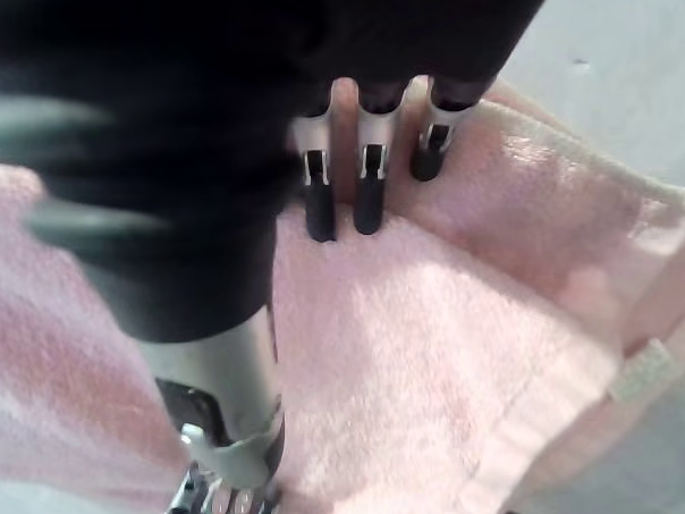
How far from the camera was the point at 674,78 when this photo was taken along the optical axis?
143 mm

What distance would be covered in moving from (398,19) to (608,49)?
127 mm

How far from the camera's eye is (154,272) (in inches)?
2.41

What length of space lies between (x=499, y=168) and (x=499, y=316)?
7.5 cm

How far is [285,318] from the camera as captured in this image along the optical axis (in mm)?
186

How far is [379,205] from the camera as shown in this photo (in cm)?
16.2

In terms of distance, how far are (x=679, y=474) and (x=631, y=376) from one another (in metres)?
0.10

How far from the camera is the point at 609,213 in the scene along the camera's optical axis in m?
0.18

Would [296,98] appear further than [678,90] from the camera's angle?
No

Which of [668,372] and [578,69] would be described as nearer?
[578,69]

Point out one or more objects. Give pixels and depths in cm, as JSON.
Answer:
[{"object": "towel", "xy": [426, 360], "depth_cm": 19.1}]

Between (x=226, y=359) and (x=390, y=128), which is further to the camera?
(x=390, y=128)

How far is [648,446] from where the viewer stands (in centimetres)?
20.9

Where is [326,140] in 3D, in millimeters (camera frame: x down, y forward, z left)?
(-45, 133, 6)

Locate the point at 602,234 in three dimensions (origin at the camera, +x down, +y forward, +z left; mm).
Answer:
(-11, 183, -134)

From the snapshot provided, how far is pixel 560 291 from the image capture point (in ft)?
0.60

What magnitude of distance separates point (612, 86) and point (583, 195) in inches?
1.91

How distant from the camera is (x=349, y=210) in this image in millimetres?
169
